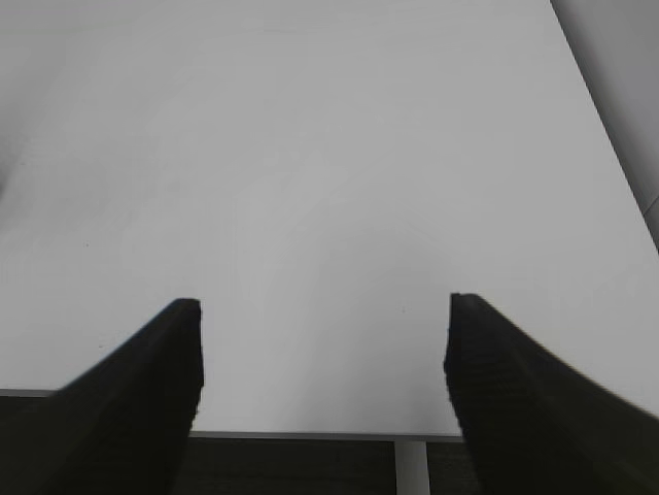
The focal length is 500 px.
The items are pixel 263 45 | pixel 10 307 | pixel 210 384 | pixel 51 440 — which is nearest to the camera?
pixel 51 440

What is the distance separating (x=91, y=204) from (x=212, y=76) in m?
0.18

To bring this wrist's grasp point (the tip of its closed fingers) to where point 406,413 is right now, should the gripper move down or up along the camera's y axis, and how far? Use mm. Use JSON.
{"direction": "down", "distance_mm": 94}

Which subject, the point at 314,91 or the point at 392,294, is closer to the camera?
the point at 392,294

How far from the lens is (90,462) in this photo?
0.07 metres

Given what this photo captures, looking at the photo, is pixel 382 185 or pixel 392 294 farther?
pixel 382 185

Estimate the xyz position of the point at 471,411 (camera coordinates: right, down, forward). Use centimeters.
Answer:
(2.9, 3.8, 10.5)

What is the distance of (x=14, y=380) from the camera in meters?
0.34

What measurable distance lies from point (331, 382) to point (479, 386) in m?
0.25

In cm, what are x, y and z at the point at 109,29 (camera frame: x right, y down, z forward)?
(-24.5, -21.9, 56.0)

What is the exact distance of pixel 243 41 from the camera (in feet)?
1.80

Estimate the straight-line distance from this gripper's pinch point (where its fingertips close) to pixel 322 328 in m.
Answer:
0.25

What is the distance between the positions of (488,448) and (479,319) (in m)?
0.02

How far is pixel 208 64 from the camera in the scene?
1.732 ft

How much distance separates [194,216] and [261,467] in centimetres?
73.1

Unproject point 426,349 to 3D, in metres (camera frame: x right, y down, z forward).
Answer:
(0.066, 0.084, 0.355)

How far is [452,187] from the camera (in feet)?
1.43

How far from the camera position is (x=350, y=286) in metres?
0.38

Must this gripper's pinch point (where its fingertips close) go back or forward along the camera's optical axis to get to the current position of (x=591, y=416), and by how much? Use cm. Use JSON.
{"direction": "back", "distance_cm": 5.0}

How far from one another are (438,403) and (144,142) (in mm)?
336

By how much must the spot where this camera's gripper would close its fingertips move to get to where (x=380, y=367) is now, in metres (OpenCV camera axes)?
(0.034, 0.070, 0.226)

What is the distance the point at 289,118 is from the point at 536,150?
0.23 meters

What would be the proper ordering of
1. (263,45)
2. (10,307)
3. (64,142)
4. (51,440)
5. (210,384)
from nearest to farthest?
1. (51,440)
2. (210,384)
3. (10,307)
4. (64,142)
5. (263,45)

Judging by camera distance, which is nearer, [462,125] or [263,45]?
[462,125]

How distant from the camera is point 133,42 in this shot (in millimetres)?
548

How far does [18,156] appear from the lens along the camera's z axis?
1.494 ft

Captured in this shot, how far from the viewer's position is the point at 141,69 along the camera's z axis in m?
0.52
